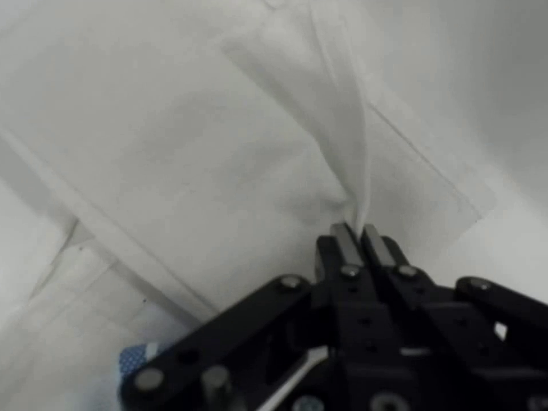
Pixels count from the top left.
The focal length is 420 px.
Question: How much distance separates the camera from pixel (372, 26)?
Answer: 20 cm.

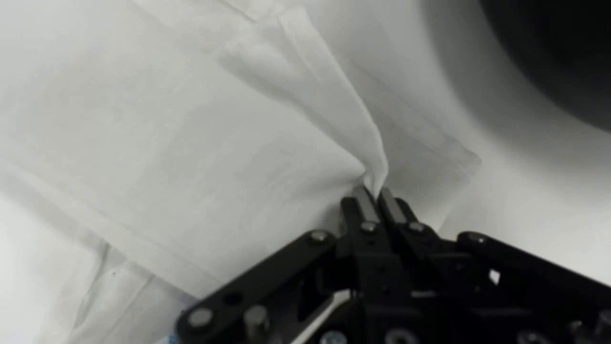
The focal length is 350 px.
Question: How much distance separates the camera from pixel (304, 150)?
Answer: 17 cm.

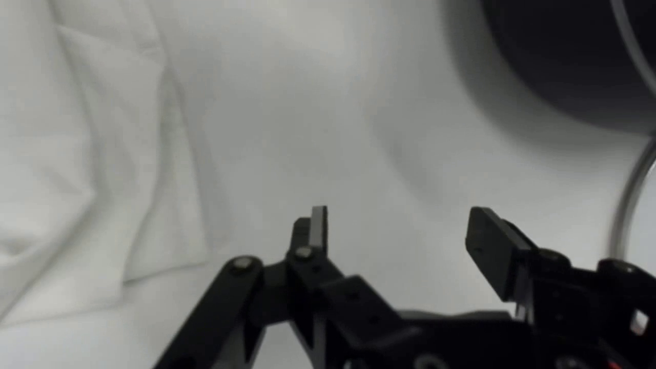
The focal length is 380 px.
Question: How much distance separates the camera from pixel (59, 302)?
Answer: 23 cm.

